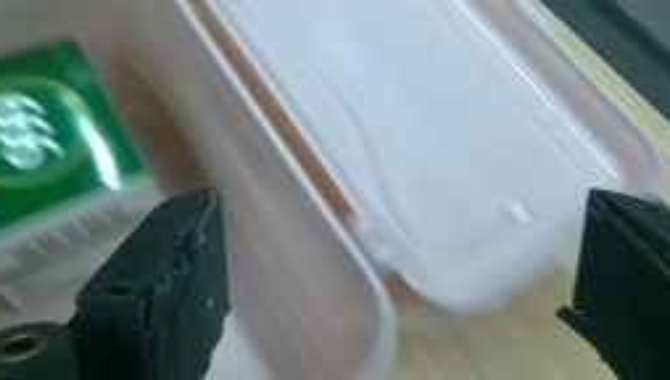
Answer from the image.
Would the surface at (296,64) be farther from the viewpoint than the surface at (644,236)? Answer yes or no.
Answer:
yes
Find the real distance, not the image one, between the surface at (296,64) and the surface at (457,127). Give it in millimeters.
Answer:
80
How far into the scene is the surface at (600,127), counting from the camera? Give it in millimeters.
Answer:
274
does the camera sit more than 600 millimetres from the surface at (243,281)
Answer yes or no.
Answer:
no
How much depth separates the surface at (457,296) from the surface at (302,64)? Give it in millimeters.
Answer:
65
